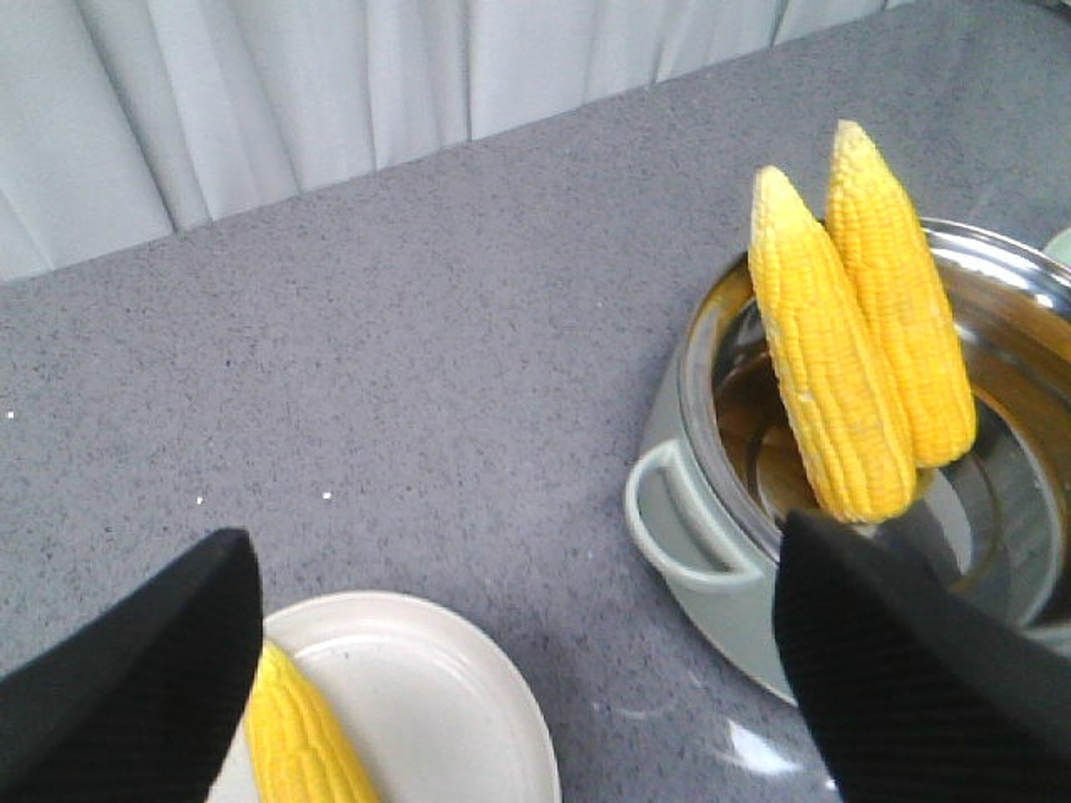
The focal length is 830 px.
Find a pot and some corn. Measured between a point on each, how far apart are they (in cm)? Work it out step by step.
Pot: pixel (715, 477), depth ≈ 36.2 cm
Corn: pixel (876, 230), depth ≈ 40.7 cm
Gap in the image plane ≈ 14.5 cm
Depth gap = 40.7 - 36.2 = 4.5 cm
Total distance = sqrt(gap in the image plane^2 + depth gap^2) = sqrt(14.5^2 + 4.5^2) = 15.2 cm
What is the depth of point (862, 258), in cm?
41.2
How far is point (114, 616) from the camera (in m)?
0.092
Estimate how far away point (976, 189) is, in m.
0.668
